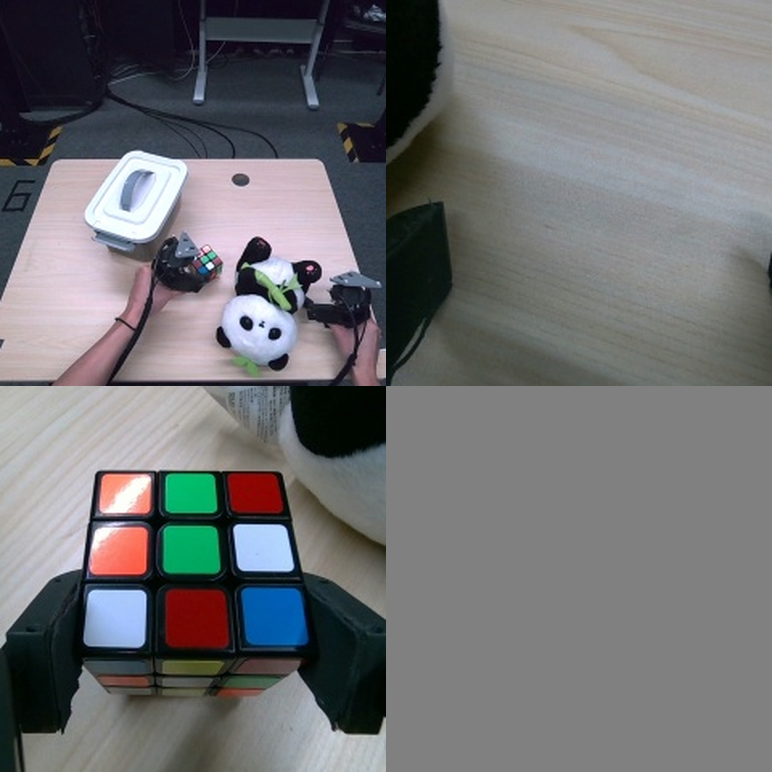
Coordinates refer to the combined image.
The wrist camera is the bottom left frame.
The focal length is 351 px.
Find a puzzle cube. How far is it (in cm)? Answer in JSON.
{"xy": [195, 568], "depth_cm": 8.5}
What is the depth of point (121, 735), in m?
0.134
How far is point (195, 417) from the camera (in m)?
0.217
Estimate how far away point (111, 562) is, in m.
0.087
